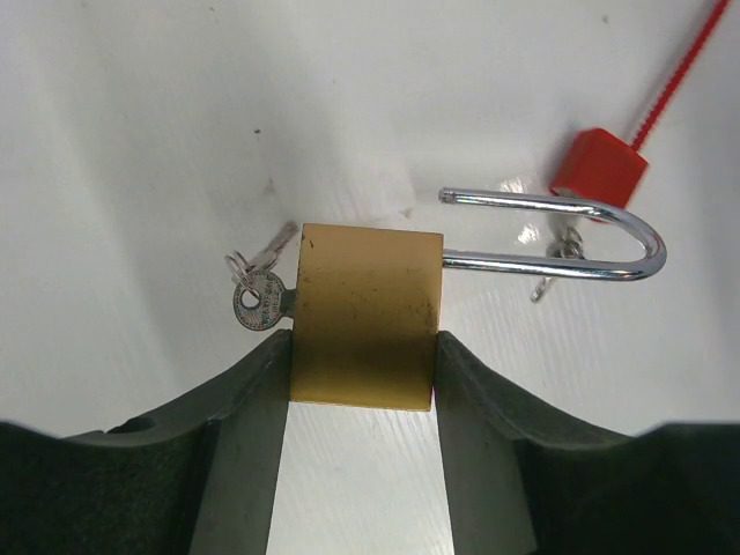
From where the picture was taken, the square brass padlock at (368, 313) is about 13.6 cm away.
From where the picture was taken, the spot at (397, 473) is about 21.8 cm away.
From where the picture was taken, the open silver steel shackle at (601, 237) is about 21.8 cm away.
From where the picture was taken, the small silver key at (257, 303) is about 14.9 cm away.
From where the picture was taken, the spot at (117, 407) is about 19.6 cm away.
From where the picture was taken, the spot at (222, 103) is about 18.7 cm away.
